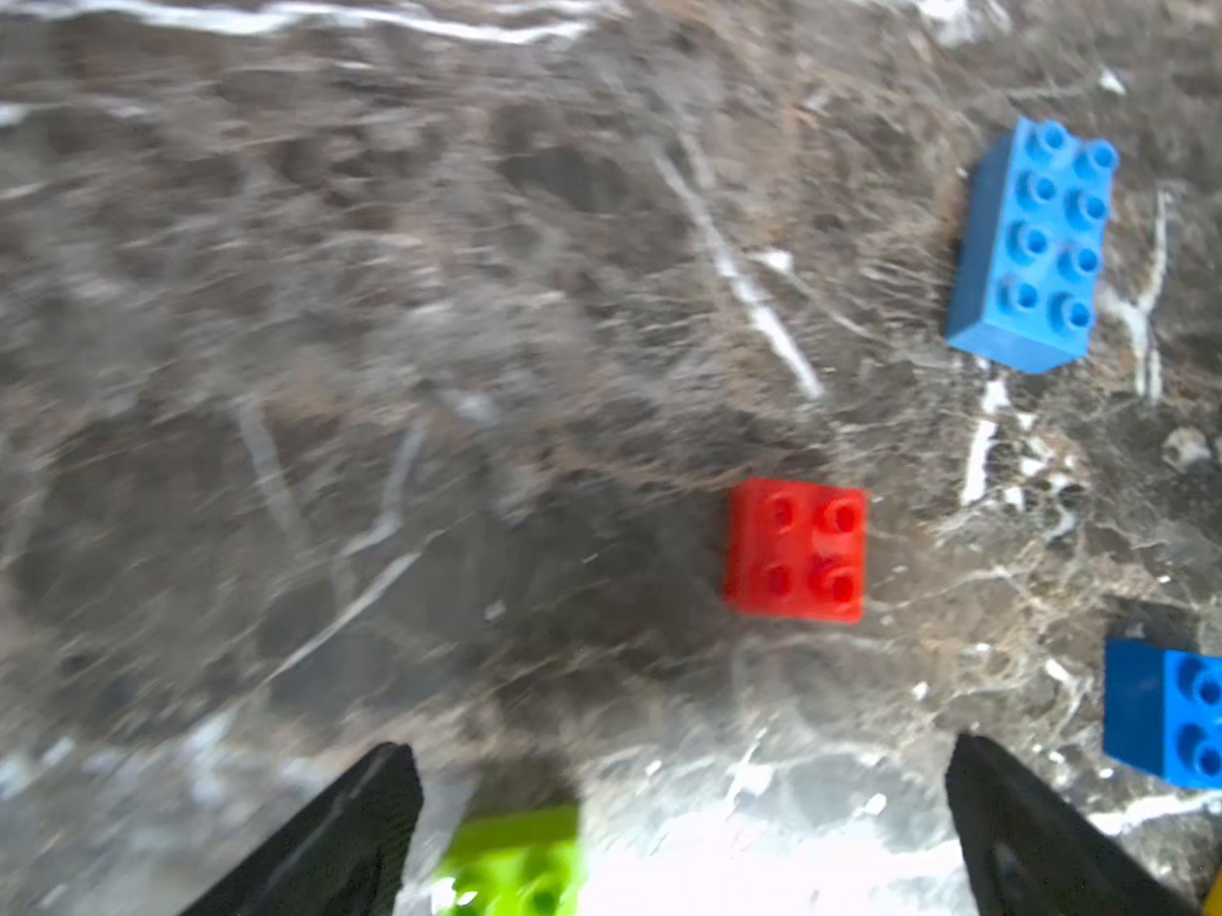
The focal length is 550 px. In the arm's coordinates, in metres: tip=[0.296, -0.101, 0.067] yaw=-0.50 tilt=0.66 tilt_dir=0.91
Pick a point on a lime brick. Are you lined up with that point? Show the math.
Lime brick: at (511, 865)
Where the gripper would land if lowered straight down: (649, 690)
Gap right in the picture ≈ -0.032 m
Gap up in the picture ≈ -0.030 m
Picture right, in the arm's axes = (cos(yaw), sin(yaw)) = (cos(-0.50), sin(-0.50)) = (0.878, -0.479)
Picture up, in the arm's axes = (-sin(yaw), cos(yaw)) = (0.479, 0.878)
Move = gap right × picture right + gap up × picture up = -0.032 × (0.878, -0.479) + (-0.030) × (0.479, 0.878) = (-0.042, -0.011) m
Goal = tip + move = (0.296, -0.101) + (-0.042, -0.011) = (0.254, -0.112) m
Distance to move = √((-0.042)² + (-0.011)²) = 0.043 m
Lined up (within 0.02 m)? 0.043 ≥ 0.02, so no
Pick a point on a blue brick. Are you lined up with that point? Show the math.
Blue brick: at (1024, 316)
Where the gripper would land if lowered straight down: (649, 690)
Gap right in the picture ≈ 0.104 m
Gap up in the picture ≈ 0.096 m
Picture right, in the arm's axes = (cos(yaw), sin(yaw)) = (cos(-0.50), sin(-0.50)) = (0.878, -0.479)
Picture up, in the arm's axes = (-sin(yaw), cos(yaw)) = (0.479, 0.878)
Move = gap right × picture right + gap up × picture up = 0.104 × (0.878, -0.479) + 0.096 × (0.479, 0.878) = (0.137, 0.034) m
Goal = tip + move = (0.296, -0.101) + (0.137, 0.034) = (0.433, -0.067) m
Distance to move = √(0.137² + 0.034²) = 0.141 m
Lined up (within 0.02 m)? 0.141 ≥ 0.02, so no
